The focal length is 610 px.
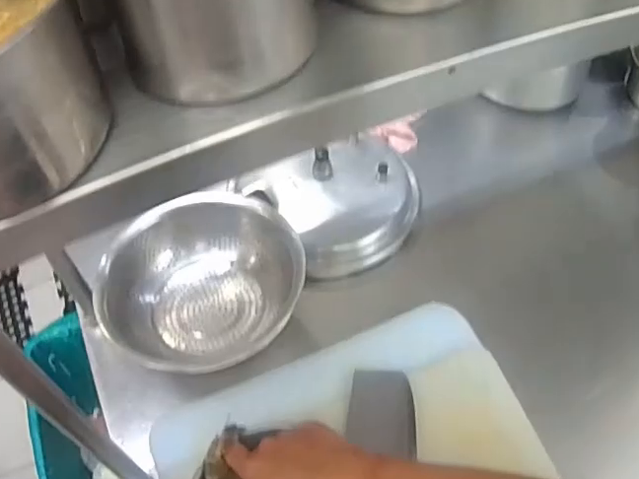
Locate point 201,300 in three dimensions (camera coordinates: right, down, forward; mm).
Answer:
(-149, 77, 756)

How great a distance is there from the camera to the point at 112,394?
0.700 metres

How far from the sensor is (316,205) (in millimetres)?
823

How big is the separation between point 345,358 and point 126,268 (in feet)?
0.937

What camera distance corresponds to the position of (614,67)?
3.363ft

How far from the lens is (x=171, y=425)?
24.88 inches

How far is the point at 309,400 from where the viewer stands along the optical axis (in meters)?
0.651

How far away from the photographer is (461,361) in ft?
2.230

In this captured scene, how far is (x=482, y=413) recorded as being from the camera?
0.621m

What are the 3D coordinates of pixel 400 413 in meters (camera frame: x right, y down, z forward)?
(0.090, 0.189, 0.638)

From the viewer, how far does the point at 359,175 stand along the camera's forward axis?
0.839 m

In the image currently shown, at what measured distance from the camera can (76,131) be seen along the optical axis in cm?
25.6

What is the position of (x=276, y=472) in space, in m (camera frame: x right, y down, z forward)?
(-0.034, 0.196, 0.483)
